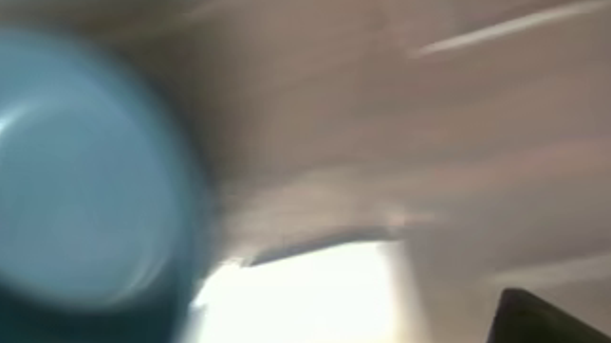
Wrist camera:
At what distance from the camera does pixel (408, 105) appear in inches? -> The depth is 11.3 inches.
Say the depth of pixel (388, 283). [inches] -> Its depth is about 11.8 inches.
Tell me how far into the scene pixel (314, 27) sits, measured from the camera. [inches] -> I'd estimate 11.2 inches.
